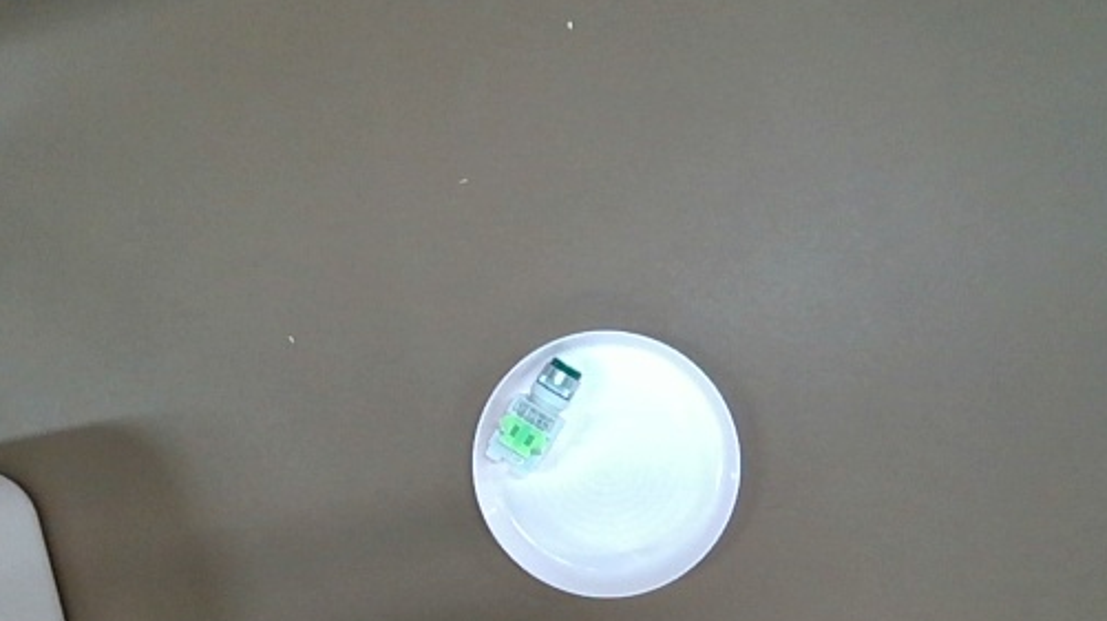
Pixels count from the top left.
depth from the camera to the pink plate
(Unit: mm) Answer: 602
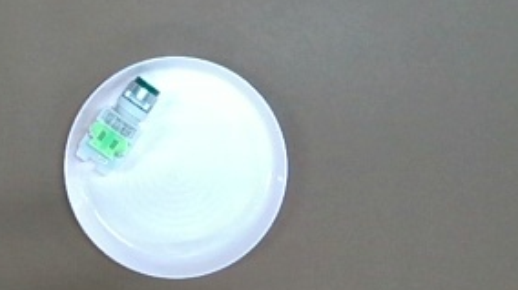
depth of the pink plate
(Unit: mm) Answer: 601
